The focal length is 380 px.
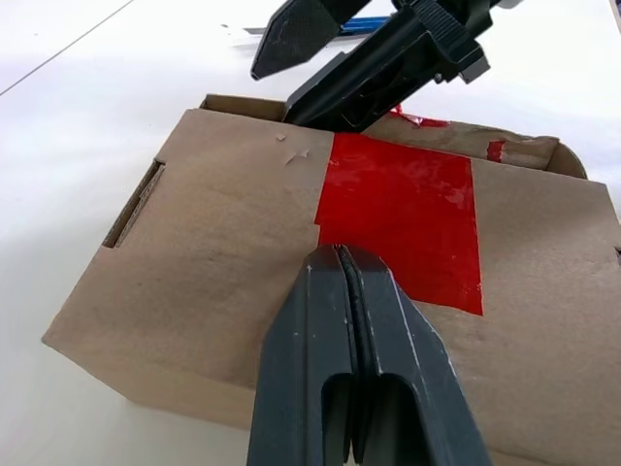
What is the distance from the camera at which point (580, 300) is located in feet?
0.326

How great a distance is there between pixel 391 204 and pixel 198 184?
0.193 feet

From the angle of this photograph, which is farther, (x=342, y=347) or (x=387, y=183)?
(x=387, y=183)

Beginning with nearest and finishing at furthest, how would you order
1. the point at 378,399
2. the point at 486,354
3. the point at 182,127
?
the point at 378,399 < the point at 486,354 < the point at 182,127

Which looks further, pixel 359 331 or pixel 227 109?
pixel 227 109

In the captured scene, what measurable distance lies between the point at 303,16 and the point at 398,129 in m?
0.056

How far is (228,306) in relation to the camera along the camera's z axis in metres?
0.093

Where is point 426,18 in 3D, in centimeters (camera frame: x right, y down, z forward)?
(3.7, -6.9, 12.2)

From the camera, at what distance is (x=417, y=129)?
143 mm

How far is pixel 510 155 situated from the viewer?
14.2cm

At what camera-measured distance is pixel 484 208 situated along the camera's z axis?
11.7cm

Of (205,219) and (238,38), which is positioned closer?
(205,219)

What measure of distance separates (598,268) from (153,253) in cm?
12.2

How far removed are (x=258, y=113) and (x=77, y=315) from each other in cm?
9.6

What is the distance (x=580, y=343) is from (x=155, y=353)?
10.1 cm

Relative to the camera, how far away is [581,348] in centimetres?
9.2

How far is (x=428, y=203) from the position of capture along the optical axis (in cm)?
11.6

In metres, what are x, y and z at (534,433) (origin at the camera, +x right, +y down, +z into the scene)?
(0.047, 0.042, 0.080)

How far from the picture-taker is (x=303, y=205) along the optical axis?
0.114 meters

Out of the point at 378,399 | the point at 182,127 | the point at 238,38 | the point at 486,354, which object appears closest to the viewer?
the point at 378,399

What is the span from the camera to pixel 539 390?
0.086 meters

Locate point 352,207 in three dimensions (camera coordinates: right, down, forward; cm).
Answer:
(1.3, -0.8, 11.5)

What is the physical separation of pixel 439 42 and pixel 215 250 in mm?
95
